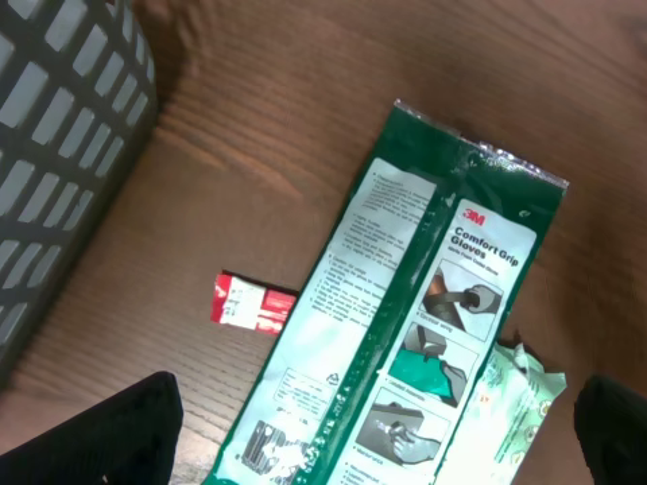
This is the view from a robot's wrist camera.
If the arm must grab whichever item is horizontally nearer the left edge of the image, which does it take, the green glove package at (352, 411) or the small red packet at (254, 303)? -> The small red packet.
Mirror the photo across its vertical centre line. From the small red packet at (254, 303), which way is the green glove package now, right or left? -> Left.
